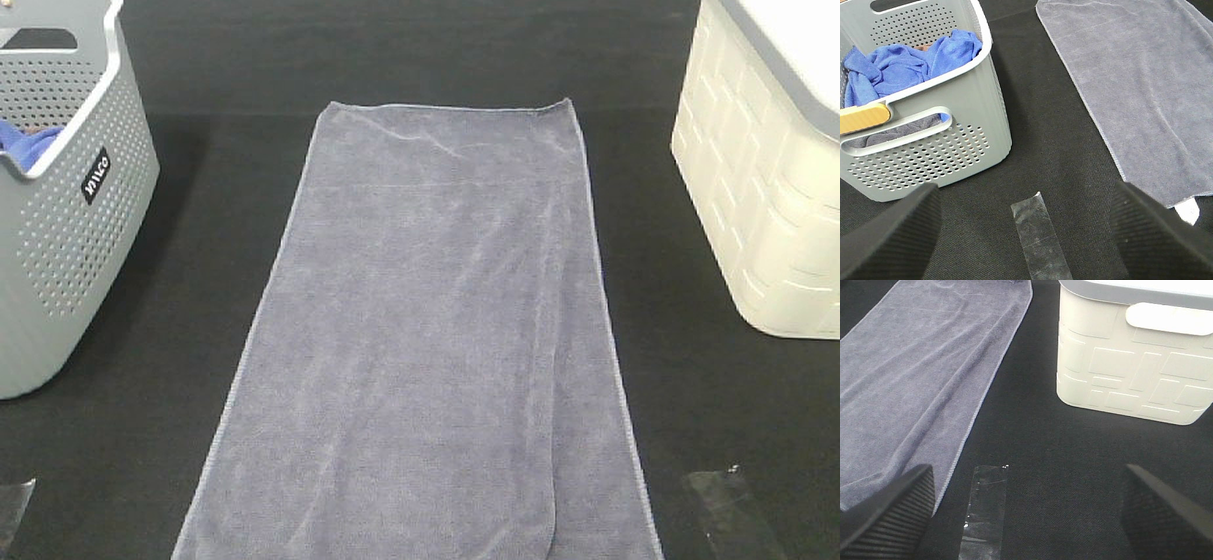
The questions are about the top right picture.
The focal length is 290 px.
- The grey perforated basket @ (956, 111) - right of the hand or not? (Y/N)
- N
- what sideways move puts the gripper in line with the tape strip @ (1038, 241)?
- 0.019 meters right
- Please estimate how far the tape strip @ (1038, 241) lies ahead of the gripper tips along its pointing axis.
- about 0.183 meters
- After a 0.3 meters push forward along its pointing axis, is the end effector still shy of the grey perforated basket @ (956, 111)? (Y/N)
- N
